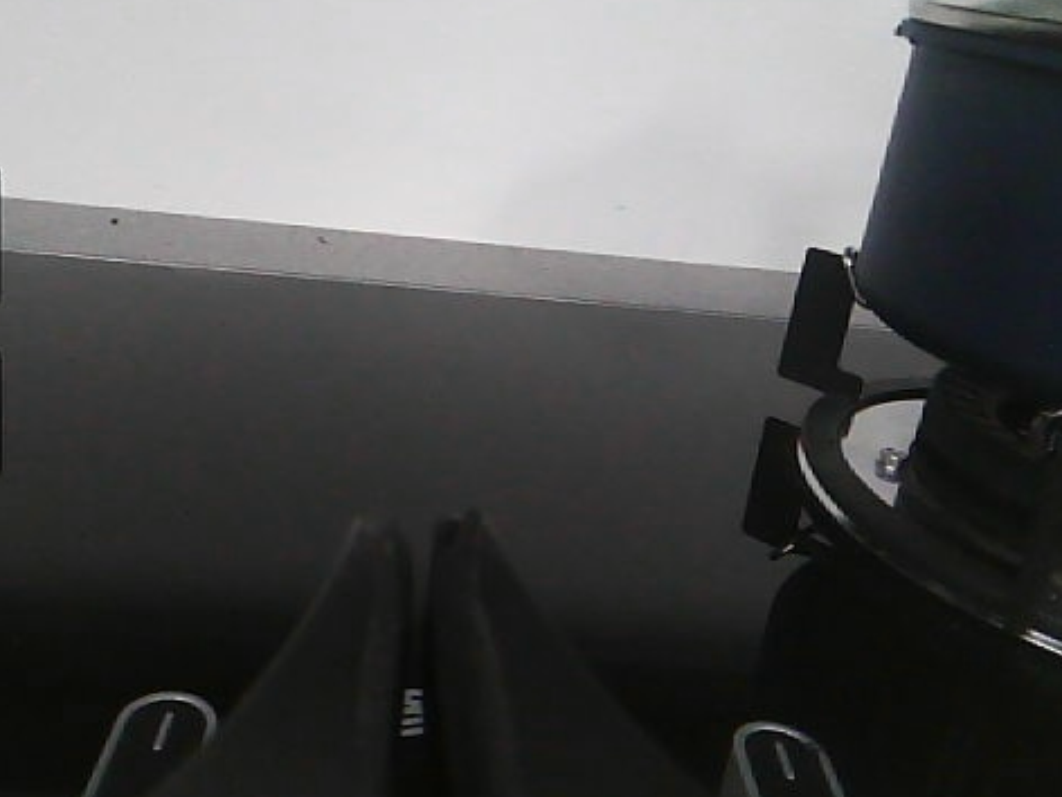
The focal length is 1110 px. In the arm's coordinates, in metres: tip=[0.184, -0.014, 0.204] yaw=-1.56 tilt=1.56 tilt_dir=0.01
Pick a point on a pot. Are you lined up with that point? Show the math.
Pot: at (1020, 215)
Spot straight below the gripper: below the image
Gap right in the image ~ 0.150 m
Gap up in the image ~ 0.164 m
Image right, in the arm's axes = (cos(yaw), sin(yaw)) = (cos(-1.56), sin(-1.56)) = (0.011, -1.000)
Image up, in the arm's axes = (-sin(yaw), cos(yaw)) = (1.000, 0.011)
Move = gap right * image right + gap up * image up = 0.150 * (0.011, -1.000) + 0.164 * (1.000, 0.011) = (0.166, -0.148) m
Target = tip + move = (0.184, -0.014) + (0.166, -0.148) = (0.350, -0.162) m
Distance to move = sqrt(0.166**2 + (-0.148)**2) = 0.222 m
Lined up (within 0.02 m)? 0.222 >= 0.02, so no
